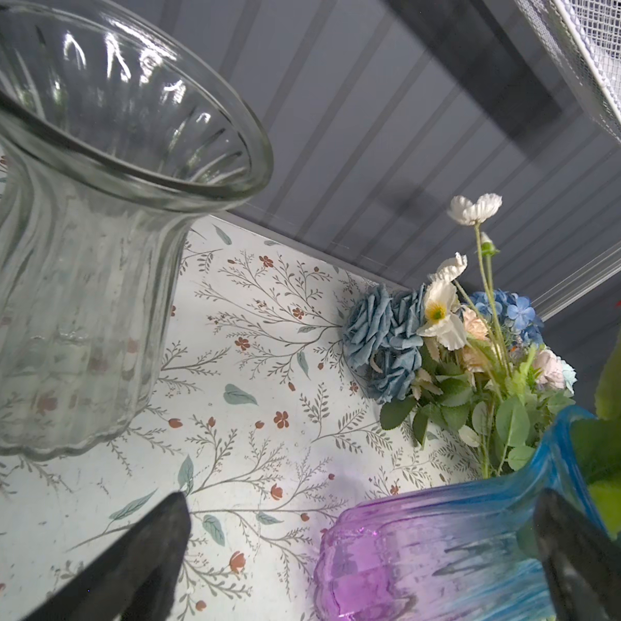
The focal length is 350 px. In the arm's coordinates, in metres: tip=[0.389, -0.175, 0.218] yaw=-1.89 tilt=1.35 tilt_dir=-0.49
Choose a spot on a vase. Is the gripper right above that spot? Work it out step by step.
Vase: pixel (189, 149)
Going straight down, the gripper lands: below the picture
Error right in the picture: about -0.089 m
Error up in the picture: about 0.131 m
Picture right, in the arm's axes = (cos(yaw), sin(yaw)) = (cos(-1.89), sin(-1.89)) = (-0.314, -0.949)
Picture up, in the arm's axes = (-sin(yaw), cos(yaw)) = (0.949, -0.314)
Move = error right * picture right + error up * picture up = -0.089 * (-0.314, -0.949) + 0.131 * (0.949, -0.314) = (0.152, 0.043) m
Target = tip + move = (0.389, -0.175) + (0.152, 0.043) = (0.541, -0.132) m
Length of the move = sqrt(0.152^2 + 0.043^2) = 0.158 m
Lined up (within 0.02 m)? 0.158 >= 0.02, so no
